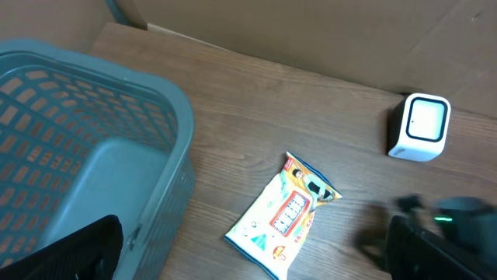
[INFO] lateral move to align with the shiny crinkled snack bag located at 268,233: 1.4 in to the right.
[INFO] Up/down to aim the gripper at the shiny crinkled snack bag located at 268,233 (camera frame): Down.
